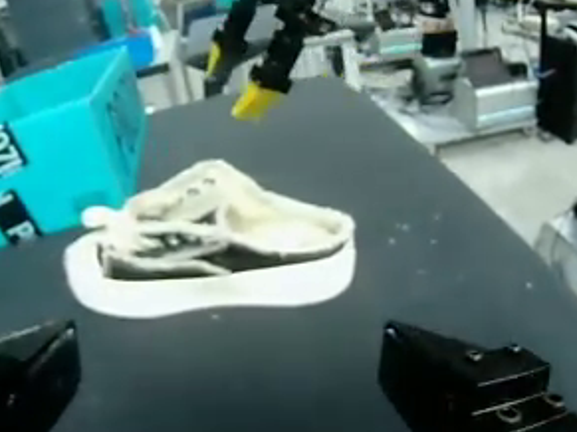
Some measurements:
Q: How far is point [461, 72] from me, looking through this camera?
A. 341.7 centimetres
B. 201.0 centimetres
A: B
Q: Say how far point [68, 127] is from point [359, 18].
A. 134.0 centimetres
B. 93.0 centimetres
A: A
Q: What's the z-distance of point [163, 369] from the camera?
A. 49.9 centimetres
B. 30.1 centimetres
C. 18.2 centimetres
A: B
